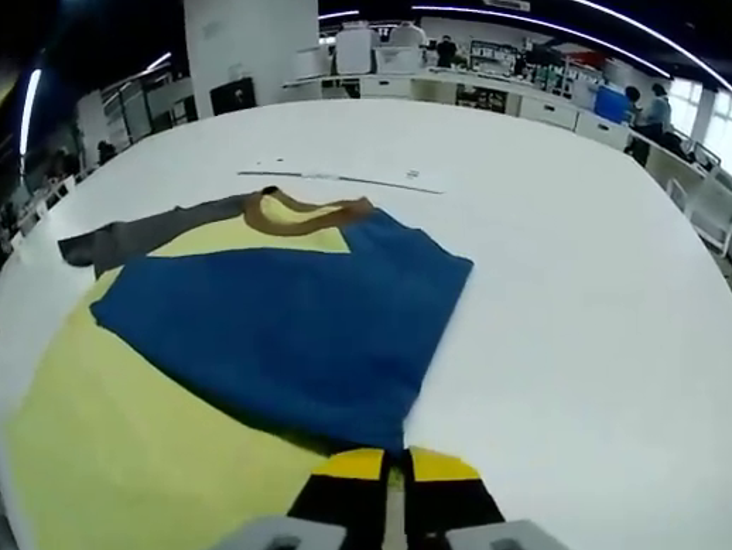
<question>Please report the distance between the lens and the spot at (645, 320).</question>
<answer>0.16 meters.</answer>
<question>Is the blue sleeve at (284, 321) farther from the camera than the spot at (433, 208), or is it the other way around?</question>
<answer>I'd go with the spot at (433, 208).</answer>
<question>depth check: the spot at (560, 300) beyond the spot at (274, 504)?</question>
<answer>Yes</answer>
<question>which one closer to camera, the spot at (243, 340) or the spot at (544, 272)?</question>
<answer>The spot at (243, 340) is the nearer one.</answer>
